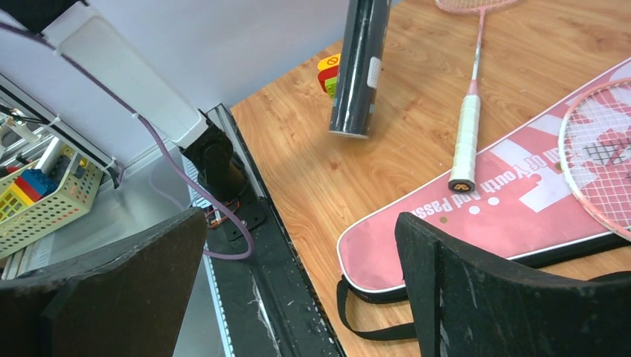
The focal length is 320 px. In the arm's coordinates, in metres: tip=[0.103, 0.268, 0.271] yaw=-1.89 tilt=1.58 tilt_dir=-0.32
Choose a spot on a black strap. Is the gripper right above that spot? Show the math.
Black strap: at (397, 332)
Going straight down, the gripper lands at: (396, 341)
Offset right in the picture ≈ 0.003 m
Offset up in the picture ≈ 0.008 m
Picture right, in the arm's axes = (cos(yaw), sin(yaw)) = (cos(-1.89), sin(-1.89)) = (-0.314, -0.949)
Picture up, in the arm's axes = (-sin(yaw), cos(yaw)) = (0.949, -0.314)
Move = offset right × picture right + offset up × picture up = 0.003 × (-0.314, -0.949) + 0.008 × (0.949, -0.314) = (0.007, -0.005) m
Goal = tip + move = (0.103, 0.268) + (0.007, -0.005) = (0.110, 0.263) m
Distance to move = √(0.007² + (-0.005)²) = 0.009 m
Lined up (within 0.02 m)? 0.009 < 0.02, so yes
